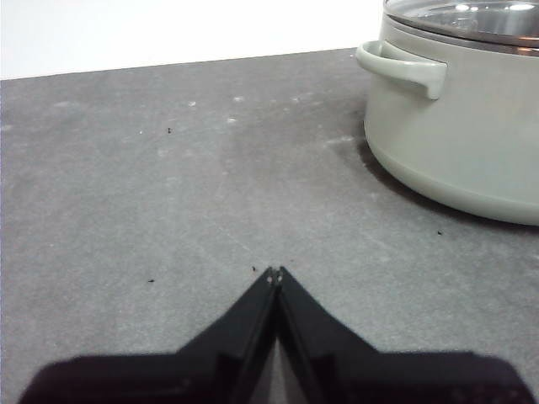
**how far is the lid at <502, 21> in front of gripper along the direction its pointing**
0.314 m along the approach axis.

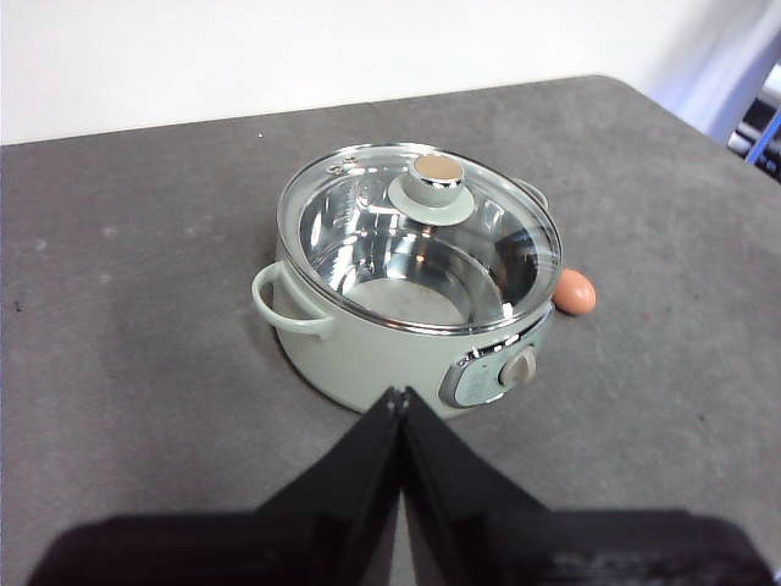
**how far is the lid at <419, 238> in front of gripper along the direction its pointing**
0.439 m along the approach axis.

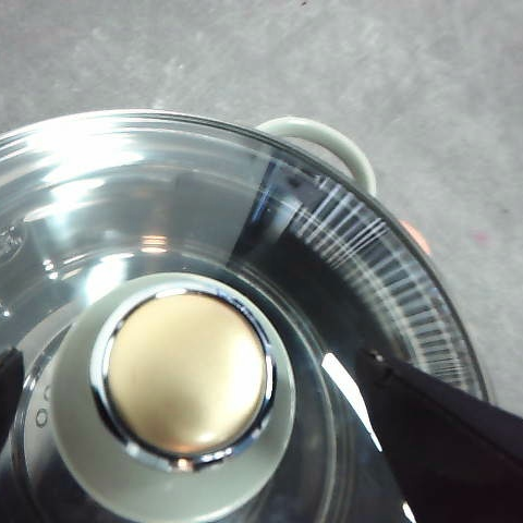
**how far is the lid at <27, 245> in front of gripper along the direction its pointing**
0.097 m along the approach axis.

